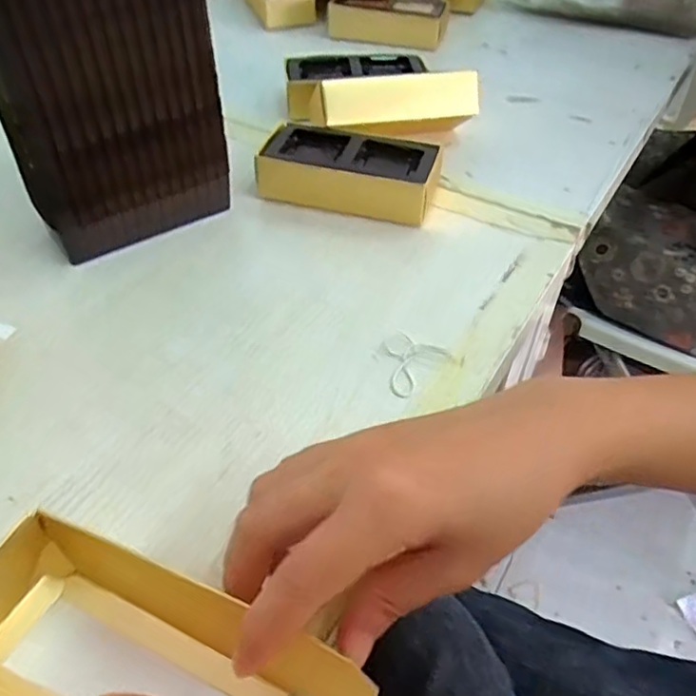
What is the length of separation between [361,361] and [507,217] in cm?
16.9

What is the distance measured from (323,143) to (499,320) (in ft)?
0.598

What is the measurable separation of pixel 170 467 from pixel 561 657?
29.6 centimetres

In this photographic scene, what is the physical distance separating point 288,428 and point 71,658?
12.4 cm

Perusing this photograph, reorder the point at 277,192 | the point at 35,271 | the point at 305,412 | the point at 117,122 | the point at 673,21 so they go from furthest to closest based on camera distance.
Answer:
the point at 673,21 → the point at 277,192 → the point at 35,271 → the point at 117,122 → the point at 305,412

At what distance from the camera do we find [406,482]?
0.202 meters

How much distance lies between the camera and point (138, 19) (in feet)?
1.066

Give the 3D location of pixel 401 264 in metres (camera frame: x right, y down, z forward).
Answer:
(0.033, -0.050, 0.390)

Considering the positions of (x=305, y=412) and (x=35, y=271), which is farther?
(x=35, y=271)

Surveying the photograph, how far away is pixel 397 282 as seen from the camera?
1.237 feet

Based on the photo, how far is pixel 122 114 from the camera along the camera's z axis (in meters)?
0.346

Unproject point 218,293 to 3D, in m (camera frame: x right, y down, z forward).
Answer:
(-0.075, -0.032, 0.372)

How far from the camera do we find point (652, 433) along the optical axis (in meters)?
0.249

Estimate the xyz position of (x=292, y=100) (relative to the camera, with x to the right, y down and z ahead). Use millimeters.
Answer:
(-44, -197, 513)

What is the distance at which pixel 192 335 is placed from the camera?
0.348 meters

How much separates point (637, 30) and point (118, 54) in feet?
1.946

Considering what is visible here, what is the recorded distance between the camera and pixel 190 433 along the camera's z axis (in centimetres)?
29.9

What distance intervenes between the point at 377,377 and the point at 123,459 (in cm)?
12.7

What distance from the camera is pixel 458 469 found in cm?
21.1

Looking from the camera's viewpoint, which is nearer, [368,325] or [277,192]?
[368,325]

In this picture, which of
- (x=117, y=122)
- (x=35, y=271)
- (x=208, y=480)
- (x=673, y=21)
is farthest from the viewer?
(x=673, y=21)

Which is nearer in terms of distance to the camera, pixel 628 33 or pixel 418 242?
pixel 418 242

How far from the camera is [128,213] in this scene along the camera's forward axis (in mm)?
385
